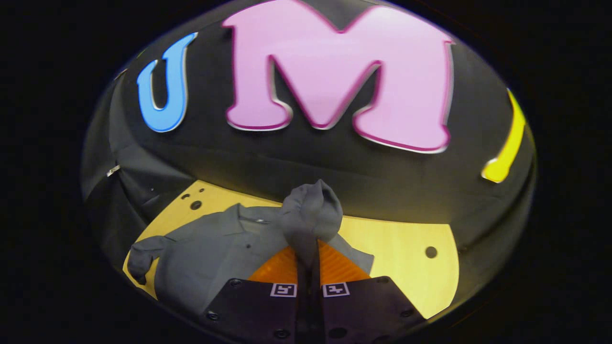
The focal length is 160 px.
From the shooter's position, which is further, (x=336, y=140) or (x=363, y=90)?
(x=336, y=140)

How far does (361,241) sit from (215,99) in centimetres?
53.5

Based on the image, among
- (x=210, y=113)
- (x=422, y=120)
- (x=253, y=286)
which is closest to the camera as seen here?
(x=253, y=286)

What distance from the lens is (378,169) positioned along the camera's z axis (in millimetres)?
264

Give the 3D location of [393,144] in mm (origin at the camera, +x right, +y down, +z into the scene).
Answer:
(134, -55, 207)

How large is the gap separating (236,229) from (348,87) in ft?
1.58

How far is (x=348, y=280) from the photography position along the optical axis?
7.4 centimetres

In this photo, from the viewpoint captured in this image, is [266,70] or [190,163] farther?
[190,163]

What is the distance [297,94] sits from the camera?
7.40 inches

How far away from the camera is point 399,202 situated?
1.107ft

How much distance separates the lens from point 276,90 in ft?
0.62

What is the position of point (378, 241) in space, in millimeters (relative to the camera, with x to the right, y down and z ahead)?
(218, 227, 392)

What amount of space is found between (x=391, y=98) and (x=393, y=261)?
17.69 inches

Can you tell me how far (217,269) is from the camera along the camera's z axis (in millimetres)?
276

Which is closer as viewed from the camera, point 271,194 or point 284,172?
point 284,172

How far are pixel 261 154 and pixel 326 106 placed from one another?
6.93 inches

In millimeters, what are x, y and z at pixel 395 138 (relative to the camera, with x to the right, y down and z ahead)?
(134, -64, 199)

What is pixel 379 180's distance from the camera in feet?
0.95

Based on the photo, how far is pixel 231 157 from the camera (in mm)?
339

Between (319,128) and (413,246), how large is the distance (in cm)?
48.7

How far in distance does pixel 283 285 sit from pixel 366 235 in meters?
0.42

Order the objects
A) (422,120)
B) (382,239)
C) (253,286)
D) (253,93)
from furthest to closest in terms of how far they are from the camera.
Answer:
(382,239)
(253,93)
(422,120)
(253,286)

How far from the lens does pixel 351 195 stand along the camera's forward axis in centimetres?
35.9
